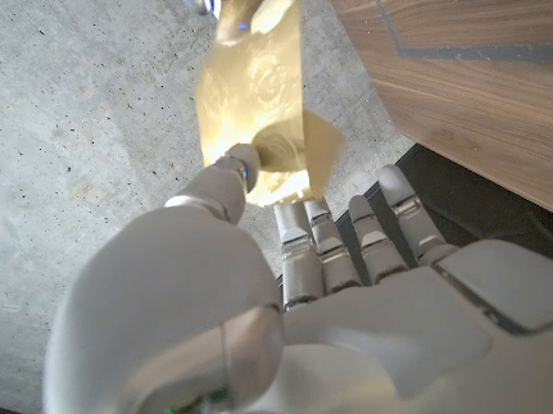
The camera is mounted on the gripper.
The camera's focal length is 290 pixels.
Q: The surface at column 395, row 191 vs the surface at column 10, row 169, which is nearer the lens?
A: surface at column 395, row 191
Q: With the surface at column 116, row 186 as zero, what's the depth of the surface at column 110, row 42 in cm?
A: -12.4
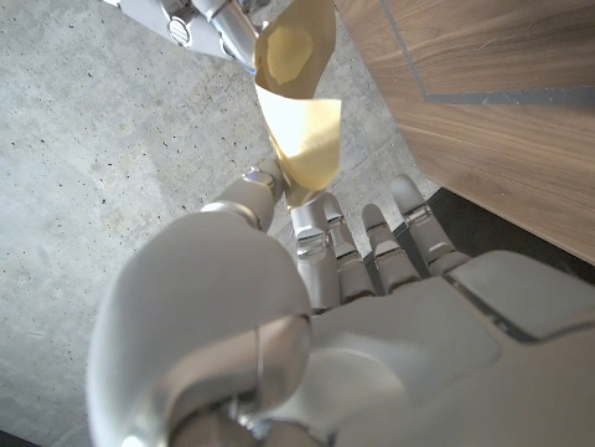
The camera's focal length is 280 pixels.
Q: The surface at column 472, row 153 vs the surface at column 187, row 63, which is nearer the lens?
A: surface at column 472, row 153
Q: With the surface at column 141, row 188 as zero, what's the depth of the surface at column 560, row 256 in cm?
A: -35.4
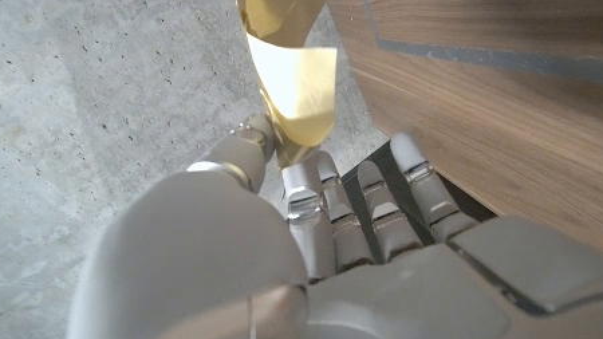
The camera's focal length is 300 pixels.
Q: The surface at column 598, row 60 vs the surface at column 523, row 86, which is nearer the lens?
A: surface at column 598, row 60
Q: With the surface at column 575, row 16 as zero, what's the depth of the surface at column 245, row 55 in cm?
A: 52.6
